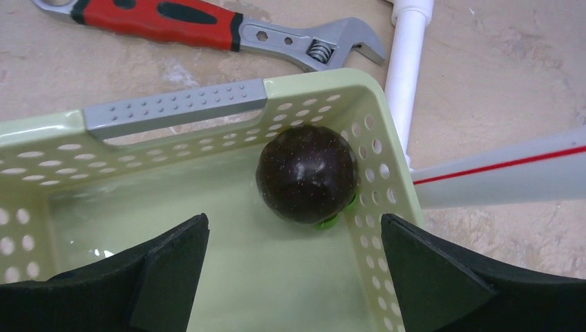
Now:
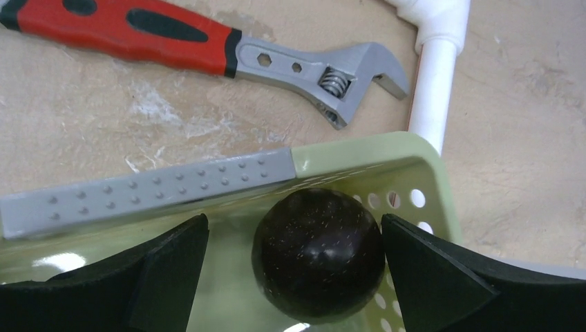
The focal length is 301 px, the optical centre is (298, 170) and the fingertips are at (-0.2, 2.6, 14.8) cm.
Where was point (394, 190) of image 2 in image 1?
[355, 121]
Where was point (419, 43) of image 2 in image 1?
[394, 16]
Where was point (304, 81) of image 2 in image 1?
[294, 51]
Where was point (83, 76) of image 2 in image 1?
[127, 55]
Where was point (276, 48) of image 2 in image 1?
[271, 27]
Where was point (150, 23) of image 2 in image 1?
[174, 11]
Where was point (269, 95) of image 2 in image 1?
[267, 65]
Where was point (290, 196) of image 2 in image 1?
[279, 135]
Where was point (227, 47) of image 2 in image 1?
[231, 27]
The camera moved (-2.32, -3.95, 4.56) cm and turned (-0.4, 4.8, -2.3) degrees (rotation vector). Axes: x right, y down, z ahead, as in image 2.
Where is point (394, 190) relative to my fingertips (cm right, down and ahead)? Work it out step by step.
Match in image 1: (355, 121)
Lens distortion: small
Without the rotation = (355, 121) rotated by (0.4, -4.8, 2.3) degrees = (331, 121)
Shift in y = 121 - 190 = -69 px
Pixels from centre = 121 - 170 = -49 px
Depth = (focal length * move down - pixels from centre * move ahead) / shift = (301 * (-3.95) - (-49) * 4.56) / (-69) = (-1188.95 - (-223.44)) / (-69) = -965.51 / (-69) = 14.0 cm
Right of the camera = (x - centre x) * depth / focal length = (394 - 298) * 14.0 / 301 = 4.5 cm
Down from the camera = (y - centre y) * depth / focal length = (190 - 170) * 14.0 / 301 = 0.9 cm
From the fingertips = (right, down, depth) - fingertips = (4.5, 0.9, 14.0) - (-0.2, 2.6, 14.8) = (4.7, -1.7, -0.8) cm
Between the fingers? maybe
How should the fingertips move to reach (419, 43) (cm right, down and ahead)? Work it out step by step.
Match in image 1: (394, 16)
Lens distortion: small
Without the rotation = (394, 16) rotated by (0.4, -4.8, 2.3) degrees = (373, 20)
Shift in x = 373 - 419 = -46 px
Pixels from centre = 373 - 298 = 75 px
Depth = (focal length * move right - pixels from centre * move ahead) / shift = (301 * (-2.32) - 75 * 4.56) / (-46) = (-698.32 - 342) / (-46) = -1040.32 / (-46) = 22.6 cm
Right of the camera = (x - centre x) * depth / focal length = (419 - 298) * 22.6 / 301 = 9.1 cm
Down from the camera = (y - centre y) * depth / focal length = (43 - 170) * 22.6 / 301 = -9.5 cm
From the fingertips = (right, down, depth) - fingertips = (9.1, -9.5, 22.6) - (-0.2, 2.6, 14.8) = (9.3, -12.1, 7.8) cm
Between the fingers? no
